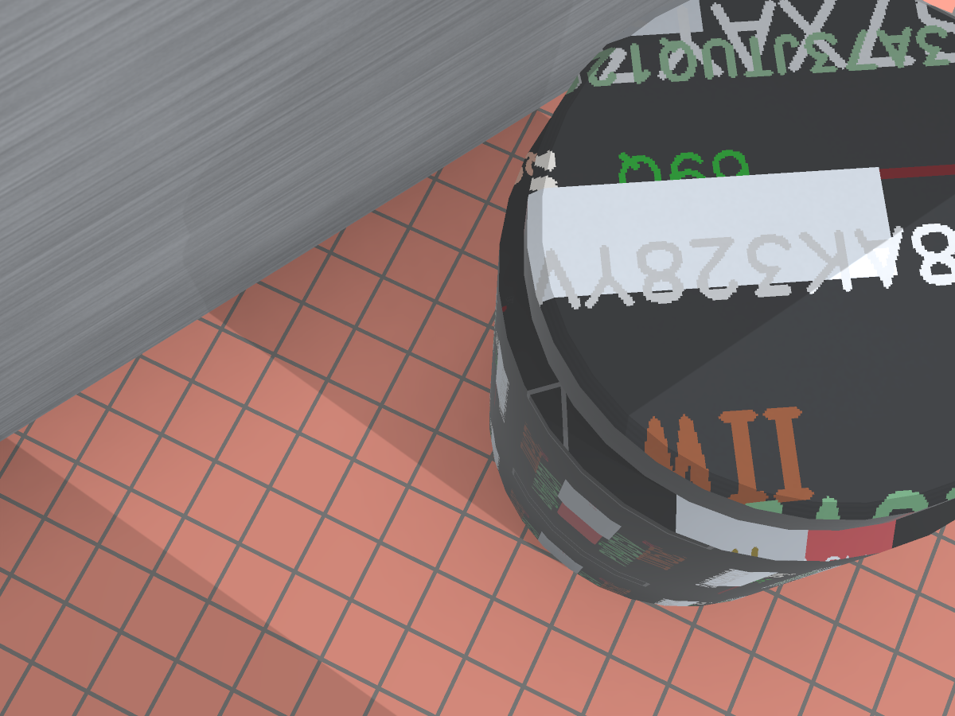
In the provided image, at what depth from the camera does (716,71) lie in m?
0.171

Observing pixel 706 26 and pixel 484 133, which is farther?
pixel 484 133

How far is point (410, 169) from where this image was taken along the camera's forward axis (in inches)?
11.37

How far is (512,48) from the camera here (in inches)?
10.14

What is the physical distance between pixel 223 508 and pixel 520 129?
0.123m

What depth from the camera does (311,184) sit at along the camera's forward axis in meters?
0.257

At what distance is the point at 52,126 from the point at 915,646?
0.716 feet

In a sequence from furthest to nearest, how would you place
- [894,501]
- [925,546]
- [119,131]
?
1. [925,546]
2. [119,131]
3. [894,501]

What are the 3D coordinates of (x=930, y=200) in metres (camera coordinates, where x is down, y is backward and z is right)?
(-0.022, -0.166, 0.064)

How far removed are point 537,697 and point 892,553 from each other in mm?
91

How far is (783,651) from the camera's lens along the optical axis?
10.77 inches

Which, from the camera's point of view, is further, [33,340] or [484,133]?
[484,133]

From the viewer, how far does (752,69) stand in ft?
0.562

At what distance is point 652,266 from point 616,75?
0.030 meters

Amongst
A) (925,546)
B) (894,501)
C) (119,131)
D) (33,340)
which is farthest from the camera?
(925,546)

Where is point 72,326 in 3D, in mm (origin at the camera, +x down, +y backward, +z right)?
(-7, -246, -85)

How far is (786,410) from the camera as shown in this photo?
0.158 metres

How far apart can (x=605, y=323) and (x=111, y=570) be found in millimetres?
166

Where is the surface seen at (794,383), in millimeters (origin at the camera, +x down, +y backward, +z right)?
(3, -159, 43)

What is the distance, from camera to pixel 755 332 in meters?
0.160

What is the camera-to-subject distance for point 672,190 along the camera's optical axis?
6.54 inches

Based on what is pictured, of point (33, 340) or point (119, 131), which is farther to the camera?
point (33, 340)

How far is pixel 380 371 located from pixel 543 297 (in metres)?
0.133
